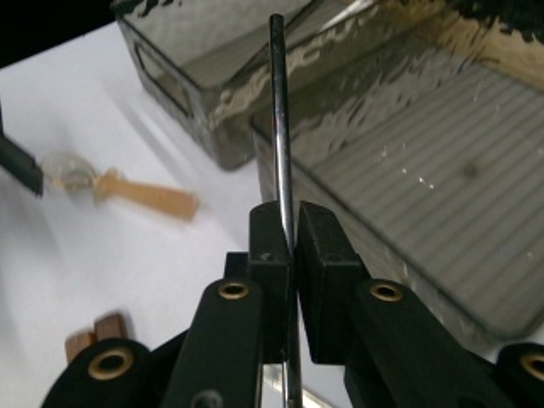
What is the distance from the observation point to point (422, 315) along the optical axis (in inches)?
2.52

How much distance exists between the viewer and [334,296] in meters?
0.075

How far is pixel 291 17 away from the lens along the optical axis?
0.398 m

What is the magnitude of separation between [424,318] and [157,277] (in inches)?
7.66

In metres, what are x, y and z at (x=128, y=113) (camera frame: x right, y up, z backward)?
(-0.130, 0.083, -0.327)

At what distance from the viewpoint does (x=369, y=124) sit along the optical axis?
0.950 ft

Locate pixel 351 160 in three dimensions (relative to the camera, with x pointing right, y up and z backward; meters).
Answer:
(0.058, 0.032, -0.277)

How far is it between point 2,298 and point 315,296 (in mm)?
239

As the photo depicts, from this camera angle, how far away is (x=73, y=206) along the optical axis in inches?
10.55

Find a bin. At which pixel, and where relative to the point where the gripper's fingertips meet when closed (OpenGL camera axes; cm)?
(442, 170), offset (11.7, 3.0, -15.3)

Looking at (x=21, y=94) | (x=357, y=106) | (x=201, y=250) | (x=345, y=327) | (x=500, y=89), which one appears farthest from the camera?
(x=21, y=94)

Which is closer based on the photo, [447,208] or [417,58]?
[447,208]

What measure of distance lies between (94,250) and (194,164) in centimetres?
9.6

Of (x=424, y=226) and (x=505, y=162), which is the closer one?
(x=424, y=226)

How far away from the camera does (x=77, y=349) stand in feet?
0.632

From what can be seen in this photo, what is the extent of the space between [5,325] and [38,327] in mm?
22

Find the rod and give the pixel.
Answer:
(279, 119)

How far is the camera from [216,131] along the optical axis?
24.3cm

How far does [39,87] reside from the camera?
0.360 metres
